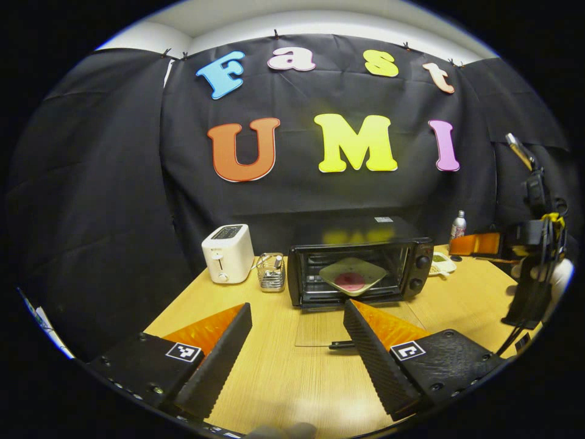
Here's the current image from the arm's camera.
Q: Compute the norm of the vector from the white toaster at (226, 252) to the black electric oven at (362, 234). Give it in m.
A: About 0.355m
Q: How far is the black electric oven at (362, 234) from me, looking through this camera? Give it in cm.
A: About 40.8cm
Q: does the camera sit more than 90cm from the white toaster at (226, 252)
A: No
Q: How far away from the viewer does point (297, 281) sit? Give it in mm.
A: About 398mm
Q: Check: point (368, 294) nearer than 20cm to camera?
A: No
